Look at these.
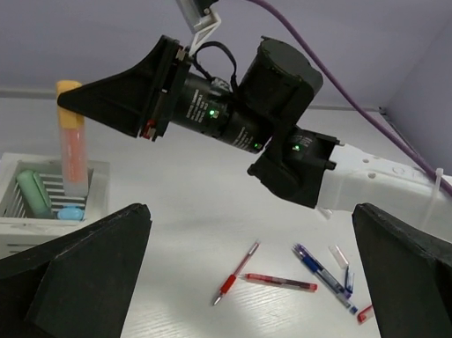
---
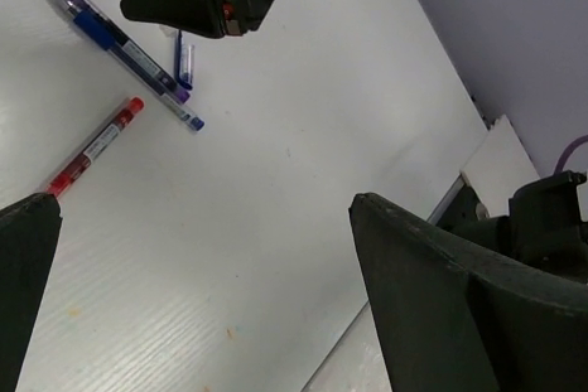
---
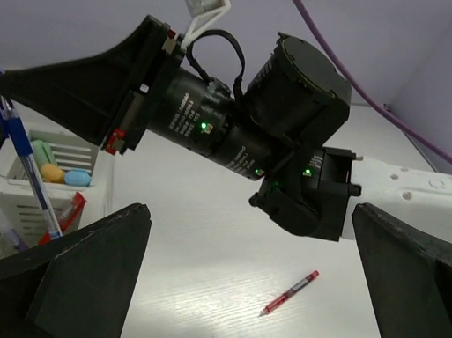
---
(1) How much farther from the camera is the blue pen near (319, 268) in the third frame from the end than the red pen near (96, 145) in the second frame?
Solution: 25.6 cm
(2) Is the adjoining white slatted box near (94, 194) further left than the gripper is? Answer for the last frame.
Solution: Yes
